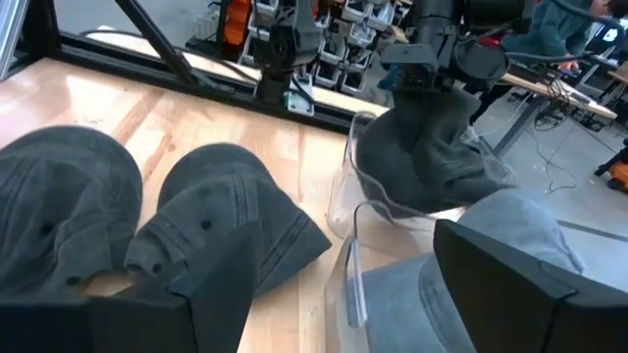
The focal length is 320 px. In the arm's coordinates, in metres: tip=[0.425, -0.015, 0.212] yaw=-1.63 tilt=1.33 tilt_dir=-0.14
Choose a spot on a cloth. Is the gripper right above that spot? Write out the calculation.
Cloth: pixel (415, 325)
Going straight down, the gripper lands: below the image
Gap right in the image ≈ 0.117 m
Gap up in the image ≈ 0.061 m
Image right, in the arm's axes = (cos(yaw), sin(yaw)) = (cos(-1.63), sin(-1.63)) = (-0.059, -0.998)
Image up, in the arm's axes = (-sin(yaw), cos(yaw)) = (0.998, -0.059)
Move = gap right × image right + gap up × image up = 0.117 × (-0.059, -0.998) + 0.061 × (0.998, -0.059) = (0.054, -0.120) m
Goal = tip + move = (0.425, -0.015) + (0.054, -0.120) = (0.479, -0.135) m
Distance to move = √(0.054² + (-0.120)²) = 0.132 m
Lined up (within 0.02 m)? 0.132 ≥ 0.02, so no
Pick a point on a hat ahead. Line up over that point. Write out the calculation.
Hat ahead: pixel (71, 176)
Going straight down, the gripper lands: below the image
Gap right in the image ≈ -0.188 m
Gap up in the image ≈ 0.142 m
Image right, in the arm's axes = (cos(yaw), sin(yaw)) = (cos(-1.63), sin(-1.63)) = (-0.059, -0.998)
Image up, in the arm's axes = (-sin(yaw), cos(yaw)) = (0.998, -0.059)
Move = gap right × image right + gap up × image up = -0.188 × (-0.059, -0.998) + 0.142 × (0.998, -0.059) = (0.153, 0.179) m
Goal = tip + move = (0.425, -0.015) + (0.153, 0.179) = (0.578, 0.164) m
Distance to move = √(0.153² + 0.179²) = 0.235 m
Lined up already (within 0.02 m)? 0.235 ≥ 0.02, so no
